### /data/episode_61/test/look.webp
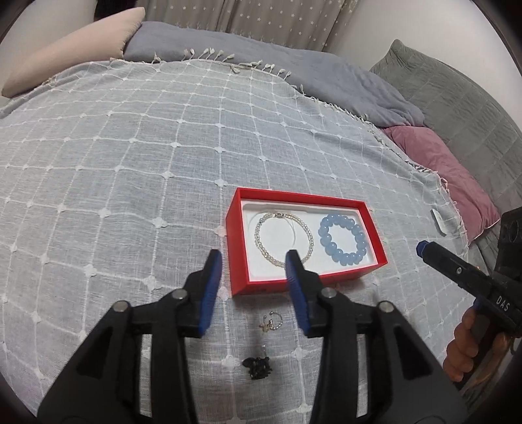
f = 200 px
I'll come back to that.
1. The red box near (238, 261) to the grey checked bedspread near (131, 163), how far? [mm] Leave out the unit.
201
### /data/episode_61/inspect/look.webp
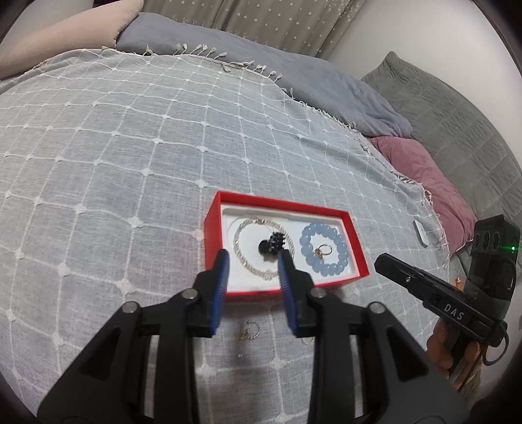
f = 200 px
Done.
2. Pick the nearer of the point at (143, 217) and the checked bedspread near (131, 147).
point at (143, 217)
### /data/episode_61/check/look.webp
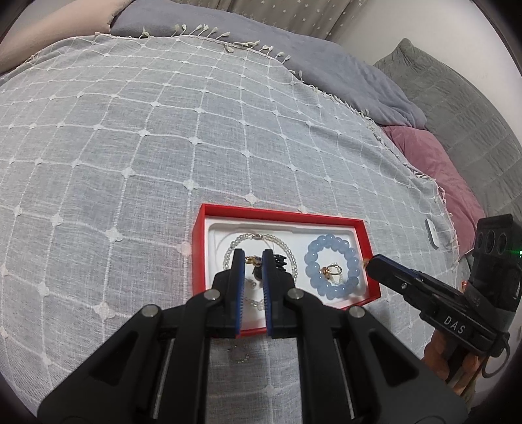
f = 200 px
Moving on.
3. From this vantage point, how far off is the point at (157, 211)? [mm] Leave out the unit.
181
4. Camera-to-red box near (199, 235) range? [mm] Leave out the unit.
135
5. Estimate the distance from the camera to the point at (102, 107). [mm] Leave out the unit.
210
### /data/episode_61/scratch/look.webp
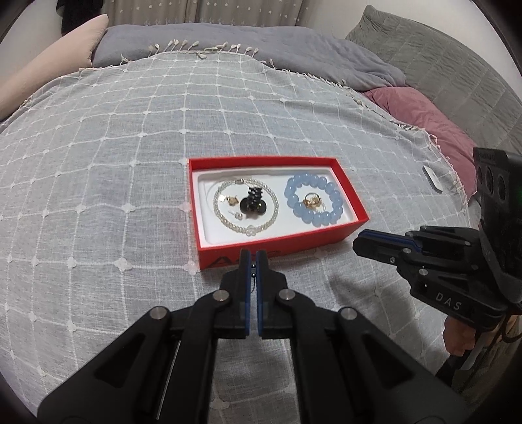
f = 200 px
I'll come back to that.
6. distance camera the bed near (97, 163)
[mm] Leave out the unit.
222
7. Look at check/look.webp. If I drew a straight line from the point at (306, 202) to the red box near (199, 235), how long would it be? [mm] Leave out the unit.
175
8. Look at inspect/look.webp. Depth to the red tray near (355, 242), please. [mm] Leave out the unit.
232
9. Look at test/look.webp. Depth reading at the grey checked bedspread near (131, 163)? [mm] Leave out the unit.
237
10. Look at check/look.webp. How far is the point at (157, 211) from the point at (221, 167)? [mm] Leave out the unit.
95
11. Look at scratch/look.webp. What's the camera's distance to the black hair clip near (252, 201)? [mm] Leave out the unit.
180
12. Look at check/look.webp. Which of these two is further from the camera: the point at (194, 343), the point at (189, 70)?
point at (189, 70)
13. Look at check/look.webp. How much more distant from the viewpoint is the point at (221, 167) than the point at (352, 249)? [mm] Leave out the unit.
41
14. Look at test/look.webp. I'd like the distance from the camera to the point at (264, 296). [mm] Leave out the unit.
193
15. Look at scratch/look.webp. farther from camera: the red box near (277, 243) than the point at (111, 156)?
Nope
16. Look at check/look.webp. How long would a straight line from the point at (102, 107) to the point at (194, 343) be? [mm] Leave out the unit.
323
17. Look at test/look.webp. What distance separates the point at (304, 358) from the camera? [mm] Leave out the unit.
158
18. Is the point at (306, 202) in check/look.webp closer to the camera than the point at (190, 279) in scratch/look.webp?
Nope
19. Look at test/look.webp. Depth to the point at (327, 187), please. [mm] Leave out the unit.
336
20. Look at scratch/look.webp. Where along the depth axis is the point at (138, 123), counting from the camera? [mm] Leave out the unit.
283
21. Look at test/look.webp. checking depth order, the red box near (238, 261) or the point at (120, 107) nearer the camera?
red box near (238, 261)
